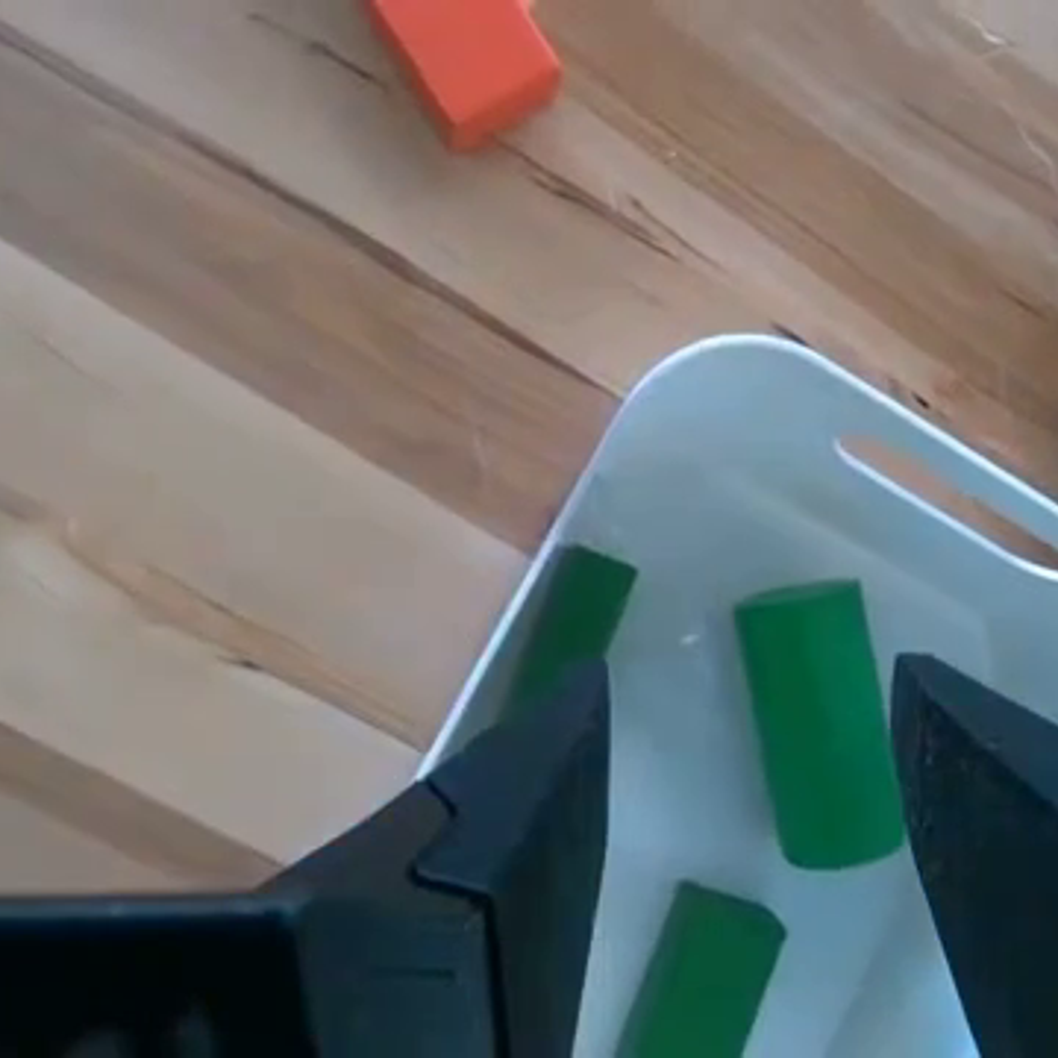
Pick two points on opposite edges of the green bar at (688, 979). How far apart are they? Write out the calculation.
Actual size ≈ 2.8 cm
Opposite edges: (647, 964), (760, 1006)
Apparent size = √((760 - 647)² + (1006 - 964)²) = 121 px
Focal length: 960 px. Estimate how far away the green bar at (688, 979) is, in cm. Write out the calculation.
Depth = focal length × actual size / apparent size = 960 × 2.8 / 121 = 22.2 cm
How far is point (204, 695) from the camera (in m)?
0.21
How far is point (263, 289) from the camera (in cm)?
21.6
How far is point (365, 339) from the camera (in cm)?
22.1
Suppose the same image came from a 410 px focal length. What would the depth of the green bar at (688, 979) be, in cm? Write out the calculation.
Depth = focal length × actual size / apparent size = 410 × 2.8 / 121 = 9.5 cm
